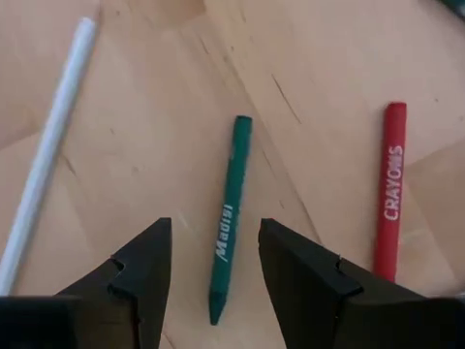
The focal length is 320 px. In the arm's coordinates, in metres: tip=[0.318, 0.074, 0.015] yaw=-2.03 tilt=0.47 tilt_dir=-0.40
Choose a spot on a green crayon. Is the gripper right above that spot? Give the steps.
Green crayon: pixel (228, 228)
Where the gripper would land: (215, 225)
Offset right in the image ≈ 0.005 m
Offset up in the image ≈ -0.001 m
Image right, in the arm's axes = (cos(yaw), sin(yaw)) = (cos(-2.03), sin(-2.03)) = (-0.443, -0.896)
Image up, in the arm's axes = (-sin(yaw), cos(yaw)) = (0.896, -0.443)
Move = offset right × image right + offset up × image up = 0.005 × (-0.443, -0.896) + (-0.001) × (0.896, -0.443) = (-0.003, -0.004) m
Goal = tip + move = (0.318, 0.074) + (-0.003, -0.004) = (0.315, 0.070) m
Length of the move = √((-0.003)² + (-0.004)²) = 0.005 m
Lined up (within 0.02 m)? 0.005 < 0.02, so yes
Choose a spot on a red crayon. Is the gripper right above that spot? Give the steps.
Red crayon: pixel (389, 185)
Where the gripper would land: (215, 225)
Offset right in the image ≈ 0.075 m
Offset up in the image ≈ 0.017 m
Image right, in the arm's axes = (cos(yaw), sin(yaw)) = (cos(-2.03), sin(-2.03)) = (-0.443, -0.896)
Image up, in the arm's axes = (-sin(yaw), cos(yaw)) = (0.896, -0.443)
Move = offset right × image right + offset up × image up = 0.075 × (-0.443, -0.896) + 0.017 × (0.896, -0.443) = (-0.018, -0.075) m
Goal = tip + move = (0.318, 0.074) + (-0.018, -0.075) = (0.300, -0.001) m
Length of the move = √((-0.018)² + (-0.075)²) = 0.077 m
Lined up (within 0.02 m)? 0.077 ≥ 0.02, so no
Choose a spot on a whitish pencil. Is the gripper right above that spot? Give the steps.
Whitish pencil: pixel (42, 155)
Where the gripper would land: (215, 225)
Offset right in the image ≈ -0.075 m
Offset up in the image ≈ 0.030 m
Image right, in the arm's axes = (cos(yaw), sin(yaw)) = (cos(-2.03), sin(-2.03)) = (-0.443, -0.896)
Image up, in the arm's axes = (-sin(yaw), cos(yaw)) = (0.896, -0.443)
Move = offset right × image right + offset up × image up = -0.075 × (-0.443, -0.896) + 0.030 × (0.896, -0.443) = (0.060, 0.054) m
Goal = tip + move = (0.318, 0.074) + (0.060, 0.054) = (0.378, 0.128) m
Length of the move = √(0.060² + 0.054²) = 0.081 m
Lined up (within 0.02 m)? 0.081 ≥ 0.02, so no
